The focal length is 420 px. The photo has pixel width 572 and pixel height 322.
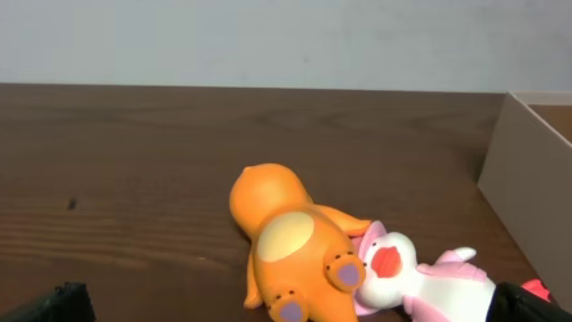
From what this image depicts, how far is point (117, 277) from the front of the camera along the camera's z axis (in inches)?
12.30

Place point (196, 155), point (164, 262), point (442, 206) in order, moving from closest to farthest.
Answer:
point (164, 262)
point (442, 206)
point (196, 155)

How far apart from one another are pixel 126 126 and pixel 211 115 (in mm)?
105

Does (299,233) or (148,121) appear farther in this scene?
(148,121)

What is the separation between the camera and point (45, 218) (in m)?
0.36

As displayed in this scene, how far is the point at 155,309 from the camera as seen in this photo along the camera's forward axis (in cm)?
28.9

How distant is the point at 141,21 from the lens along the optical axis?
563 millimetres

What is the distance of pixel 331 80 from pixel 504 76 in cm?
24.9

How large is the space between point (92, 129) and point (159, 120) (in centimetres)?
7.9

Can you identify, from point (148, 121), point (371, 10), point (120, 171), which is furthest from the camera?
point (371, 10)

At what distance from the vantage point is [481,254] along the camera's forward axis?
0.34 meters

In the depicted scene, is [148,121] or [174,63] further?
[174,63]

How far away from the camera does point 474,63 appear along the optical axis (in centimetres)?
59.3

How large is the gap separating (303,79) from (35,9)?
37.7cm

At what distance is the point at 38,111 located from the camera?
0.54 meters

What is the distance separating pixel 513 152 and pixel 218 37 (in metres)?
0.40

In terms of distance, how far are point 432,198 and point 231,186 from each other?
0.19m

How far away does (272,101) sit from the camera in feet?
1.89

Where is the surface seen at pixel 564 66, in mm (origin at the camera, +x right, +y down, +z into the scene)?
(398, -135, 592)

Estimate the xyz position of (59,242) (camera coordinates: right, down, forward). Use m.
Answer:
(-0.186, 0.067, 0.341)

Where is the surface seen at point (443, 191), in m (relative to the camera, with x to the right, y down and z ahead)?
(0.155, 0.030, 0.412)

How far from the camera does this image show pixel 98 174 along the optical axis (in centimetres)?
42.3

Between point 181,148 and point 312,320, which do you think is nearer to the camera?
point 312,320
